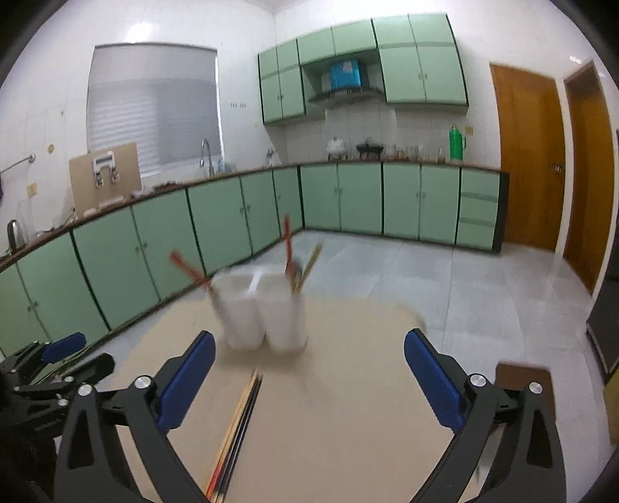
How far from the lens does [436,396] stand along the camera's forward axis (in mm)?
71

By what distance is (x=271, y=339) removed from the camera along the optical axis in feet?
1.221

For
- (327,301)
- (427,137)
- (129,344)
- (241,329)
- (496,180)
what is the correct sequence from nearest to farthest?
(241,329) → (327,301) → (129,344) → (496,180) → (427,137)

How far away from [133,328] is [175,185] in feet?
3.356

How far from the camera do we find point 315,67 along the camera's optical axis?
6.779ft

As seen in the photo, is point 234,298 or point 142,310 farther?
point 142,310

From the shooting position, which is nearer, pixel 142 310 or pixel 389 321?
pixel 389 321

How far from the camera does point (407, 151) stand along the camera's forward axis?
190.7cm

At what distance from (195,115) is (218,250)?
1.415 metres

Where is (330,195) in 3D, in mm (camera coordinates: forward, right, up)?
(2422, 214, 711)

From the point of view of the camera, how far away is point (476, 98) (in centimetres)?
153.2

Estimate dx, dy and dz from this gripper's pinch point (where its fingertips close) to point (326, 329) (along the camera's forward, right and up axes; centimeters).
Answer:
(29.0, 3.0, -8.3)

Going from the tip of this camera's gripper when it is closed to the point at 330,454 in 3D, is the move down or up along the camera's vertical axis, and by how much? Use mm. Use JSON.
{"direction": "down", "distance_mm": 182}

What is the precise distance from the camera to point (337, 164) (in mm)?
2221

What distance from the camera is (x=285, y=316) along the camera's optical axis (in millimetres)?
339

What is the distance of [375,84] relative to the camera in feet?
6.749

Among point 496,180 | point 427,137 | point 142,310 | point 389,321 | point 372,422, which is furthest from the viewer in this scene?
point 427,137

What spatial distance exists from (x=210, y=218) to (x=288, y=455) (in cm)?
171.8

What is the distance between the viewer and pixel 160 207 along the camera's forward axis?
51.31 inches

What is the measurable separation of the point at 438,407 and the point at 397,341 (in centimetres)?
32.7

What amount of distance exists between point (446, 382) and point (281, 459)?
0.241m

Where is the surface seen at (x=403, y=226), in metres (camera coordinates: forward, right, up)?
(2.124, 0.890, 0.359)

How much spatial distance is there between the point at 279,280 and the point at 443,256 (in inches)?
73.40

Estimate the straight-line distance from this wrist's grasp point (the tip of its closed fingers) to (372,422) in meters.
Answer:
0.210

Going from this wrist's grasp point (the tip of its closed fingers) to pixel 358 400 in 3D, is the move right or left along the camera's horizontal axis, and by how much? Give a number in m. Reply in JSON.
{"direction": "right", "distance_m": 0.064}

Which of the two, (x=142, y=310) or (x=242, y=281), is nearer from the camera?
(x=242, y=281)

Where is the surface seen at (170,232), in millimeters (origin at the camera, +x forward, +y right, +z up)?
(1406, -942, 213)
